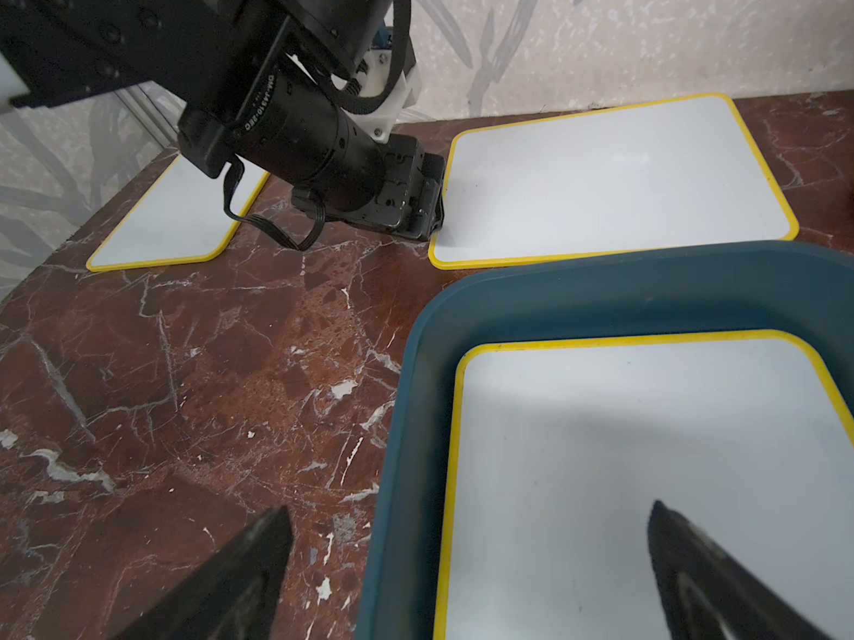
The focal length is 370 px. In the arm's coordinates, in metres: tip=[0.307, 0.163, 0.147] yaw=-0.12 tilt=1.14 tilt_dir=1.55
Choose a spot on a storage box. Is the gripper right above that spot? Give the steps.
Storage box: pixel (691, 287)
Spot straight below the gripper: (518, 572)
Offset right in the image ≈ 0.119 m
Offset up in the image ≈ 0.132 m
Image right, in the arm's axes = (cos(yaw), sin(yaw)) = (cos(-0.12), sin(-0.12)) = (0.993, -0.120)
Image up, in the arm's axes = (-sin(yaw), cos(yaw)) = (0.120, 0.993)
Move = offset right · image right + offset up · image up = 0.119 · (0.993, -0.120) + 0.132 · (0.120, 0.993) = (0.134, 0.117) m
Target = tip + move = (0.307, 0.163) + (0.134, 0.117) = (0.441, 0.280) m
Length of the move = √(0.134² + 0.117²) = 0.178 m
Lined up (within 0.02 m)? 0.178 ≥ 0.02, so no
